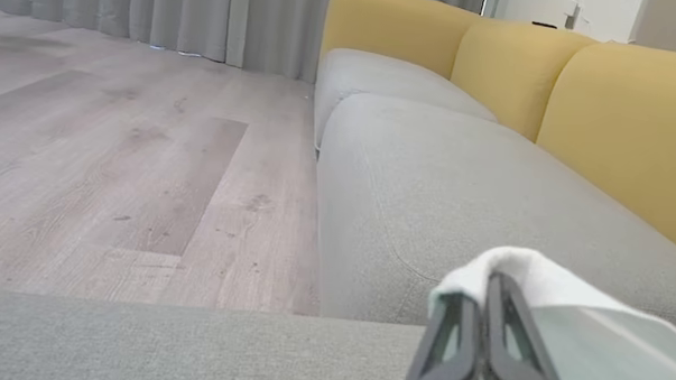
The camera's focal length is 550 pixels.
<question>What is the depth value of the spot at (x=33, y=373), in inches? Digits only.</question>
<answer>11.6</answer>
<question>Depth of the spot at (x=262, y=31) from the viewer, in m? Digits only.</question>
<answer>3.555</answer>
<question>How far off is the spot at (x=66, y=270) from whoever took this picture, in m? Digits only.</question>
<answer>1.091</answer>
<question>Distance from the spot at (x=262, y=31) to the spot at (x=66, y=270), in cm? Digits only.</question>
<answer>269.0</answer>
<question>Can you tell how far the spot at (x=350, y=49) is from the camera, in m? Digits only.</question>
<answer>2.609</answer>
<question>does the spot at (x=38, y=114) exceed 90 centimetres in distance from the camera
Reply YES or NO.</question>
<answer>YES</answer>
